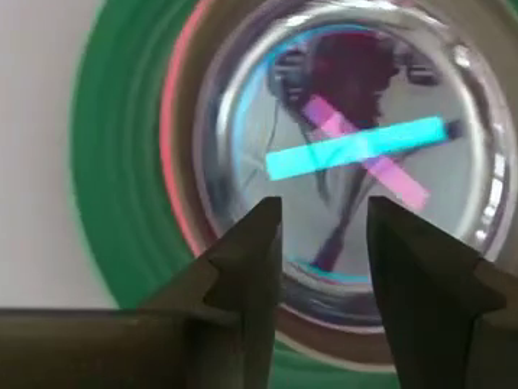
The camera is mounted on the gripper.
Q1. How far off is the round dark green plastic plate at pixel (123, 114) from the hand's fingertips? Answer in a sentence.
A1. That's about 106 mm.

